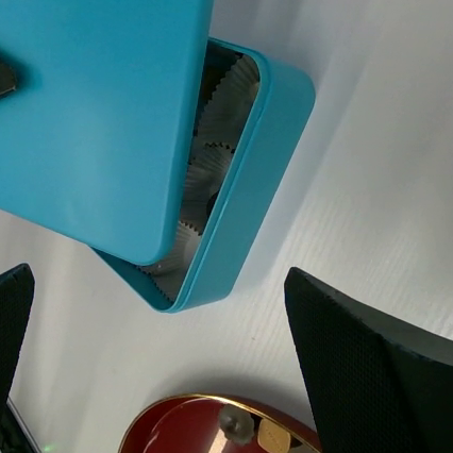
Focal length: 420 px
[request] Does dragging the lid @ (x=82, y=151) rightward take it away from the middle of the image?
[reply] no
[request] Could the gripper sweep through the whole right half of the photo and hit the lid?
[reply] no
